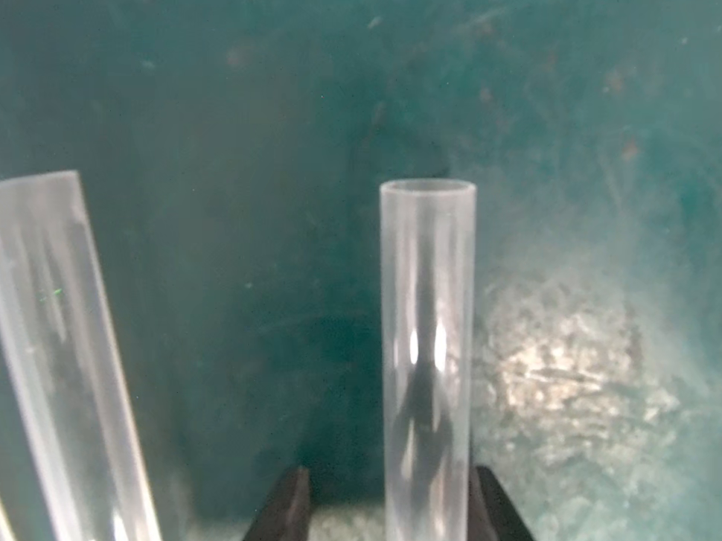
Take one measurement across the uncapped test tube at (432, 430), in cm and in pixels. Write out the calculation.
Physical span ~ 1.6 cm
Edges: (382, 431), (471, 430)
Span in pixels = sqrt((471 - 382)**2 + (431 - 430)**2) = 89 px
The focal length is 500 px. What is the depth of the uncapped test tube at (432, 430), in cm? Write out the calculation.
Depth = focal length * physical span / span in pixels = 500 * 1.6 / 89 = 9.0 cm
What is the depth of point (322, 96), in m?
0.081
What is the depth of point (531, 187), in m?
0.085
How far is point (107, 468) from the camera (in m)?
0.091
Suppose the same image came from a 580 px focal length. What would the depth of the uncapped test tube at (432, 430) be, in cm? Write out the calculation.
Depth = focal length * physical span / span in pixels = 580 * 1.6 / 89 = 10.4 cm
